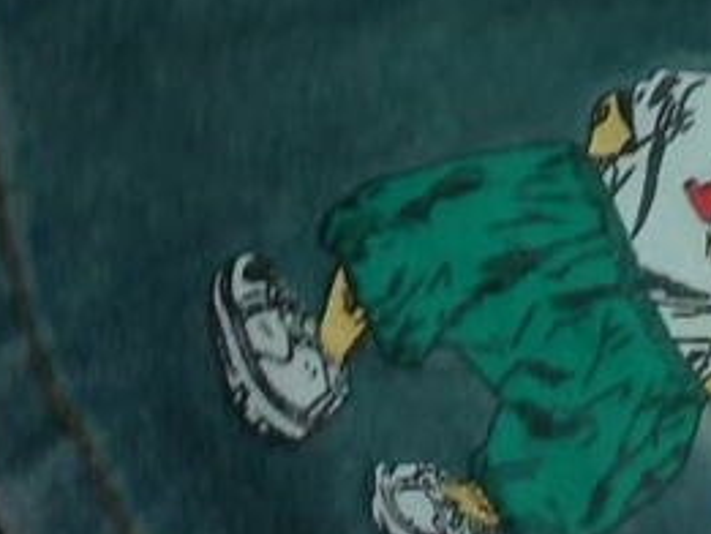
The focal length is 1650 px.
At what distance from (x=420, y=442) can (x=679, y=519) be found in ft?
0.154

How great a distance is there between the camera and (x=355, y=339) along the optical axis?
0.730 feet

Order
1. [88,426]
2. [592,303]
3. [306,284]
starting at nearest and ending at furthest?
[88,426] < [306,284] < [592,303]

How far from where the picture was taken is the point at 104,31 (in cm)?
20.0

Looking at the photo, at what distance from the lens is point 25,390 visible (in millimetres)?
190

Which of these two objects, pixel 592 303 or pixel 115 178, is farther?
pixel 592 303

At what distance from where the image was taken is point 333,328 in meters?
0.221

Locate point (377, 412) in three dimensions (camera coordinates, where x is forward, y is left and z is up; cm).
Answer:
(22.0, -0.3, -1.9)

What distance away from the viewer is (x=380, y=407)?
0.221 meters

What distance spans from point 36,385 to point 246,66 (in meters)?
0.055

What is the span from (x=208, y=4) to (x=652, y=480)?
3.81 inches

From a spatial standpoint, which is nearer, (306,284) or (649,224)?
(306,284)

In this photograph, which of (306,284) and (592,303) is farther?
(592,303)

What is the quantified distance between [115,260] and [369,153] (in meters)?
0.049

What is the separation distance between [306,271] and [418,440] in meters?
0.027

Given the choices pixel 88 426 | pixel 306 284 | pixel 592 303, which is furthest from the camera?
pixel 592 303

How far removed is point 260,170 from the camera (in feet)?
0.730

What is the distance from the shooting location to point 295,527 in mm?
206

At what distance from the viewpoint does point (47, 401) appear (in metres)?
0.191

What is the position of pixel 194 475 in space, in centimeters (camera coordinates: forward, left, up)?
(20.0, 1.9, -2.5)

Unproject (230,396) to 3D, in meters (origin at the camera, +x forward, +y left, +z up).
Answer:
(0.207, 0.016, -0.016)

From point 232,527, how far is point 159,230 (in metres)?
0.038

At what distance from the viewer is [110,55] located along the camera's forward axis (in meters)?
0.202
